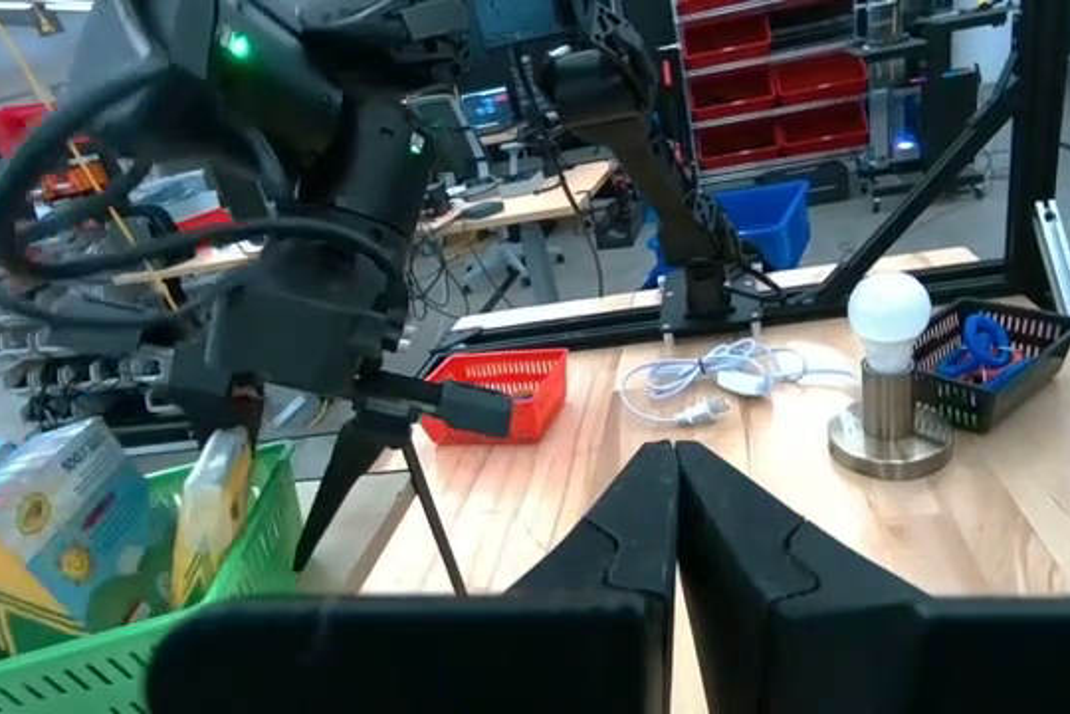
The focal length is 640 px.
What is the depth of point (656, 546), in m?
0.069
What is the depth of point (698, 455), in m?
0.099
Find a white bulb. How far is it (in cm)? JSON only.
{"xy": [892, 308], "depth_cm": 47.2}
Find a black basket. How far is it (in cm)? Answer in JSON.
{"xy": [975, 407], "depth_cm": 52.0}
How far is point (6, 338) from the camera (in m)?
2.752
